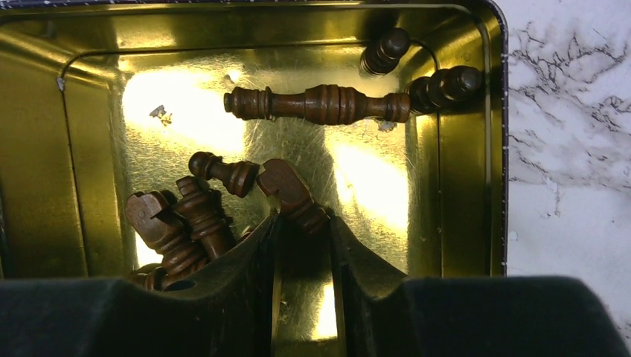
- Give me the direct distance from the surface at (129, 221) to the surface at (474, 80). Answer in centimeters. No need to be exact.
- 15 cm
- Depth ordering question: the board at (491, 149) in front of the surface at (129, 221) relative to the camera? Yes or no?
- yes
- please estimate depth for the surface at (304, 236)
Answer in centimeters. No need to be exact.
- 15 cm
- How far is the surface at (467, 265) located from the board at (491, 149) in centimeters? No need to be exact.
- 5 cm
